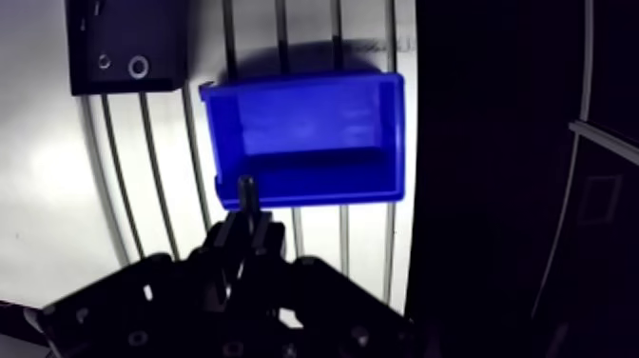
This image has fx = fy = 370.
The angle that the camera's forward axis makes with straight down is 21 deg.
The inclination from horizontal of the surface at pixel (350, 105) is 1 deg.
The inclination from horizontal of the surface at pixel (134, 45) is 2 deg.
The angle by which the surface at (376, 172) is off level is 82 deg.
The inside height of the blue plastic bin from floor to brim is 72 mm.
